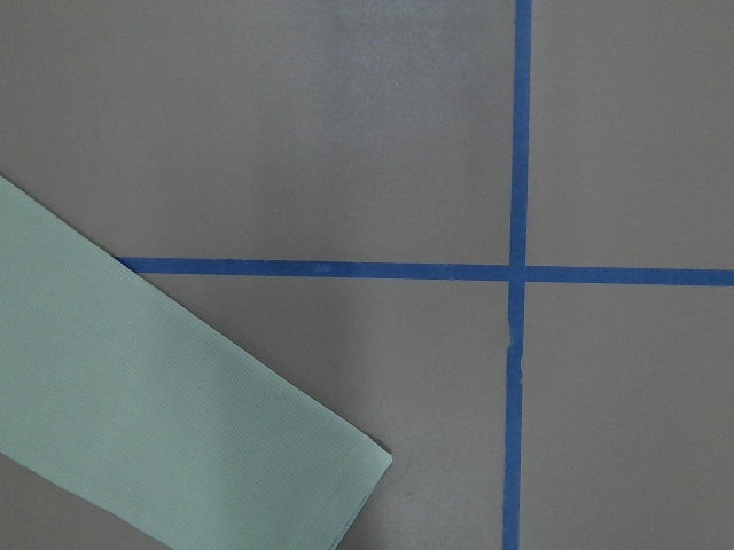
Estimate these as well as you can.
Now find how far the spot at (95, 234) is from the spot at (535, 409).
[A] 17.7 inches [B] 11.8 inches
B
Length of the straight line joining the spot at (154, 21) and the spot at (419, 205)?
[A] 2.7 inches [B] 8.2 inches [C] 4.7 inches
B
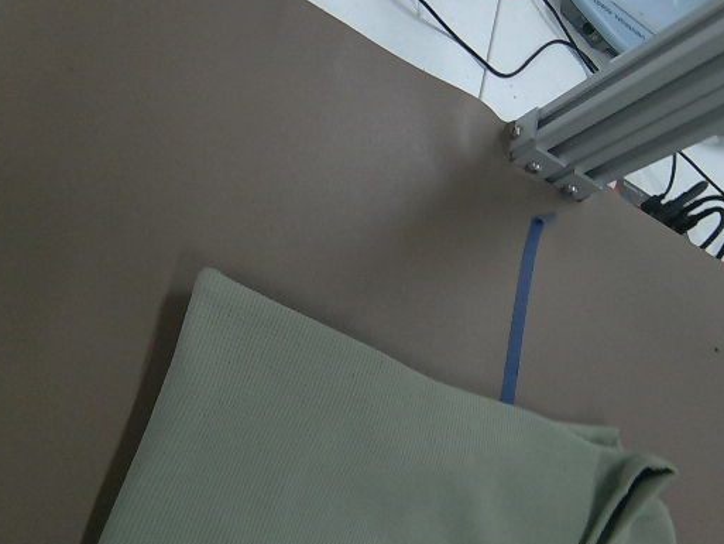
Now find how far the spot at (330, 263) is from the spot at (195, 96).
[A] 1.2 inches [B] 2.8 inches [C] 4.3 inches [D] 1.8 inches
C
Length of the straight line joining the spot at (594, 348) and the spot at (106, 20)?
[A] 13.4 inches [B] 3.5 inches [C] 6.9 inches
A
